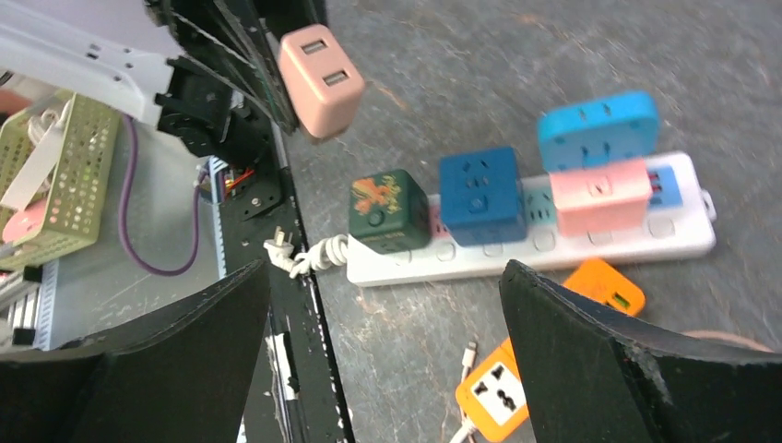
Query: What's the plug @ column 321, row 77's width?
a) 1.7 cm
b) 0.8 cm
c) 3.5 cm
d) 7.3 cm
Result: c
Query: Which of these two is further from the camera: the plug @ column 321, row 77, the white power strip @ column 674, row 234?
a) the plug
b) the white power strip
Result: b
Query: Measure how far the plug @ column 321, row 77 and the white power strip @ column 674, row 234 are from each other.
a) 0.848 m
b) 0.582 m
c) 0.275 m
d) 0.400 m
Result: c
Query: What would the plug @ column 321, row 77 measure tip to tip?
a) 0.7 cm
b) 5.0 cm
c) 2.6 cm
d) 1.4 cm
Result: b
